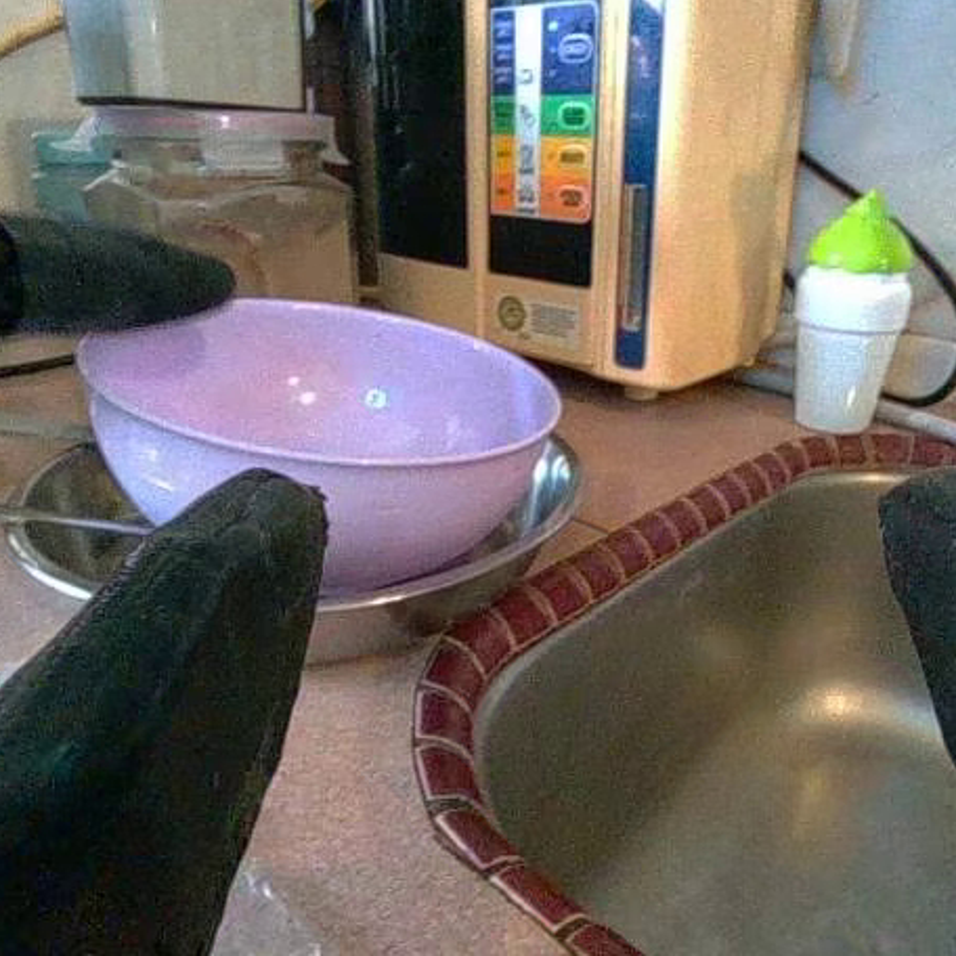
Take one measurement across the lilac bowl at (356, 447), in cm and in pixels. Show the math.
Physical size ≈ 13.4 cm
Edges: (90, 335), (507, 511)
Size in pixels = sqrt((507 - 90)^2 + (511 - 335)^2) = 453 px
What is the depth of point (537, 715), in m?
0.267
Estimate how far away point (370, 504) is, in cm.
21.1
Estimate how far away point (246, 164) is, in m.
0.404
